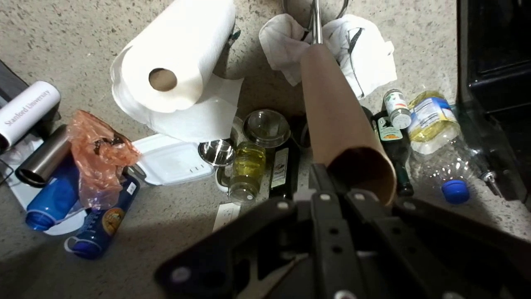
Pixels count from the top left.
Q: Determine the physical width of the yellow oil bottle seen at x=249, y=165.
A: 8.3 cm
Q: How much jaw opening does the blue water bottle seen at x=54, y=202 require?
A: 8.8 cm
